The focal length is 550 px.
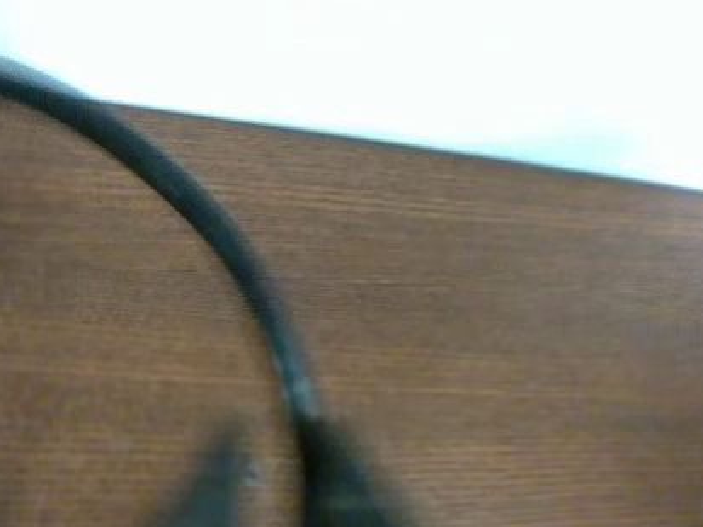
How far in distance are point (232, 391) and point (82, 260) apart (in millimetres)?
63

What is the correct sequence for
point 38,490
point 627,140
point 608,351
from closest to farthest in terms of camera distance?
point 38,490 → point 608,351 → point 627,140

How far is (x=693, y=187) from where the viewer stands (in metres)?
0.29

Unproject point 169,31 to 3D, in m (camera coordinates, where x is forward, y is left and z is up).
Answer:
(0.186, 0.064, 0.082)

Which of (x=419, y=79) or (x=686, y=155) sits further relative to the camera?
(x=686, y=155)

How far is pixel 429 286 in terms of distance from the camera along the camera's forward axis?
0.706ft

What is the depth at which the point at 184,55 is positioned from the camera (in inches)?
7.46

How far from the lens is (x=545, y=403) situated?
0.22m

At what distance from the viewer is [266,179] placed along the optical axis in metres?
0.20

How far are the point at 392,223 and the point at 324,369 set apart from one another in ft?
0.21

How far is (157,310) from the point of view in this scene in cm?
17.2

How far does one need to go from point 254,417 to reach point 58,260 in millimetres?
79

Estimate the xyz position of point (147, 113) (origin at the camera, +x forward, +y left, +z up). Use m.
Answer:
(0.188, 0.073, 0.053)

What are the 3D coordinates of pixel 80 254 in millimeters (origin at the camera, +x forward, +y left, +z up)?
(167, 86, 3)

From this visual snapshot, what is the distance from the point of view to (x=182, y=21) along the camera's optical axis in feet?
0.61

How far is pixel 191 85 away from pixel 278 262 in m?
0.07

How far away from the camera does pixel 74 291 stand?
0.16 metres

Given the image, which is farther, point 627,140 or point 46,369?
point 627,140

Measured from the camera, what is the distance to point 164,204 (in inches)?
7.18

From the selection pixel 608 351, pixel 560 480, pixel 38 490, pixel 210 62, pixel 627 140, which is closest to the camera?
pixel 38 490

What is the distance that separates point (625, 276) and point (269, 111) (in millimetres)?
172
